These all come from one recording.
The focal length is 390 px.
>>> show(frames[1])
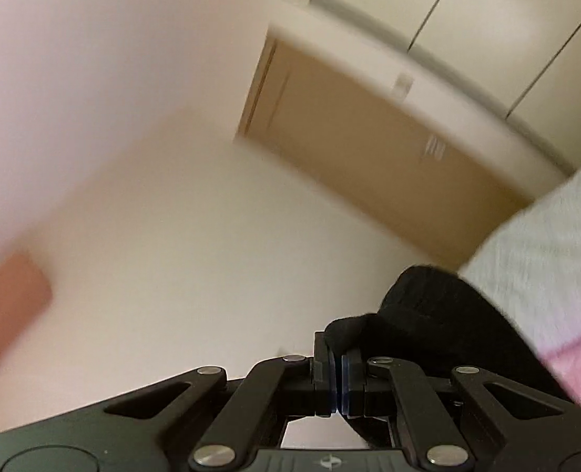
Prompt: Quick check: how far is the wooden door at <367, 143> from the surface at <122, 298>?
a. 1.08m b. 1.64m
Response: b. 1.64m

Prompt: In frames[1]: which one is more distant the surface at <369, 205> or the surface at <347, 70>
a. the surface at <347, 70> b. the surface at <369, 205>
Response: b. the surface at <369, 205>

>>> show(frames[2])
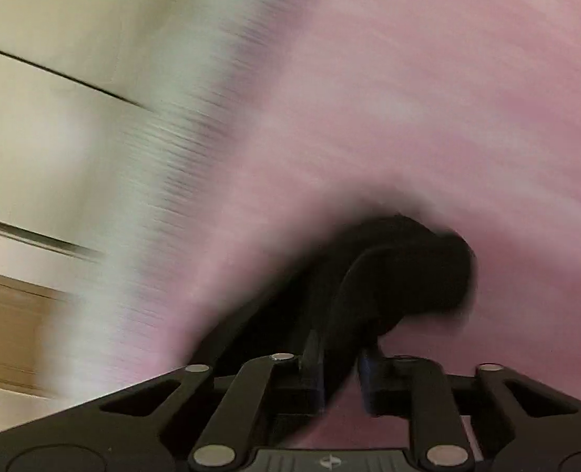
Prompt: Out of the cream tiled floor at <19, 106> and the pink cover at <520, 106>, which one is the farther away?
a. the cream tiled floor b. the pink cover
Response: a. the cream tiled floor

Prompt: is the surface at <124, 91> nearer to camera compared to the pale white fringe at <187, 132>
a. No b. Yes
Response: a. No

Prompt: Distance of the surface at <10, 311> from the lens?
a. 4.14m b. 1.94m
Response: b. 1.94m

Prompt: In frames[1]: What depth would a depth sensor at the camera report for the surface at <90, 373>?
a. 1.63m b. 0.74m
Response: a. 1.63m

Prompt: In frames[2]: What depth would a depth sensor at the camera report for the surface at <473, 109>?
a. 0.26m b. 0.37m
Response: b. 0.37m

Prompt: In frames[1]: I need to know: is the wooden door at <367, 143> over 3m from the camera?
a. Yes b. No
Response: b. No

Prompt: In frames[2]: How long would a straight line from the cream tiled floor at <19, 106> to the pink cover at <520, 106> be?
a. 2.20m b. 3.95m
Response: a. 2.20m

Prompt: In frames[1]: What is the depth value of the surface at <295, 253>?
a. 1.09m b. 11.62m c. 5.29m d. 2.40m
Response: d. 2.40m

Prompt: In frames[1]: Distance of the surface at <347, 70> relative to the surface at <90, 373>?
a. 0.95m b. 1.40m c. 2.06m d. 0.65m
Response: c. 2.06m

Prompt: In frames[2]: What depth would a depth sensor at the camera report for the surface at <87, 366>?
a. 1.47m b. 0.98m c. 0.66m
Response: b. 0.98m

